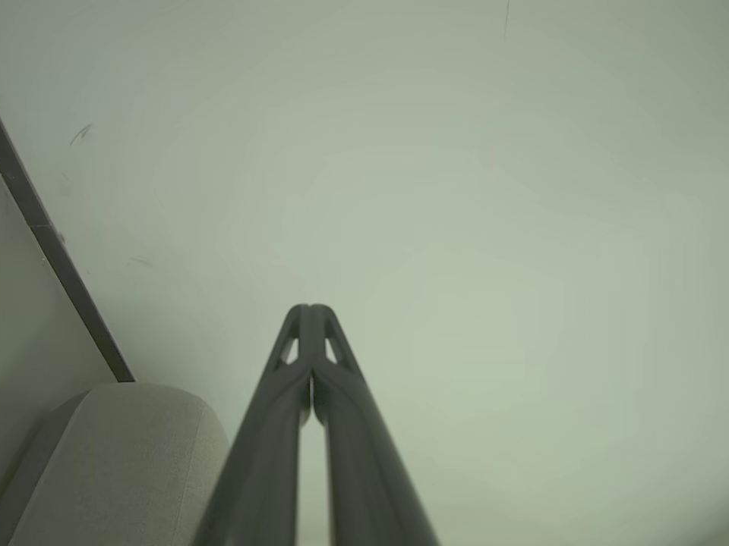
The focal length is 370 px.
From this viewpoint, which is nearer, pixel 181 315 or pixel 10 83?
pixel 10 83

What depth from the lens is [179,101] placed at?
59.3cm

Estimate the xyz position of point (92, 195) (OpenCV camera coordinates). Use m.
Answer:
(-0.501, -0.146, 0.626)

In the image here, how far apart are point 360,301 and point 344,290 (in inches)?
1.62

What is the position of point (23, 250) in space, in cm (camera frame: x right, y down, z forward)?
(-65.8, -4.6, 62.9)

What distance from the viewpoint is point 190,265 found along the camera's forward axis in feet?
2.389

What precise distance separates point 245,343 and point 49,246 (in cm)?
44.7

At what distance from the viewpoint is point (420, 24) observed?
1.772ft

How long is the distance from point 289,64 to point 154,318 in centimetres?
58.4

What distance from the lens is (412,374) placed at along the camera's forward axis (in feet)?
2.712

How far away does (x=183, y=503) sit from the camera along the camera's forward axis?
54.3 centimetres

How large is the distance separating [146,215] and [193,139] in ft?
0.574

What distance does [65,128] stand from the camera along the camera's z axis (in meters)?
0.569

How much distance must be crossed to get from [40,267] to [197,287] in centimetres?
31.7

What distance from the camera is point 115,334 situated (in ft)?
2.515

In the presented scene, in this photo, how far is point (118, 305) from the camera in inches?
28.96

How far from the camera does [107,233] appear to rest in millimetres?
663

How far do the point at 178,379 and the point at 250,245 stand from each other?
41.4 cm

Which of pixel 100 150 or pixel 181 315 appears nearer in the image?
pixel 100 150

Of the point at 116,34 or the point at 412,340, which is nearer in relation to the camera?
the point at 116,34

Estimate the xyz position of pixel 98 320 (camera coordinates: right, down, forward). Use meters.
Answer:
(-0.587, 0.104, 0.743)
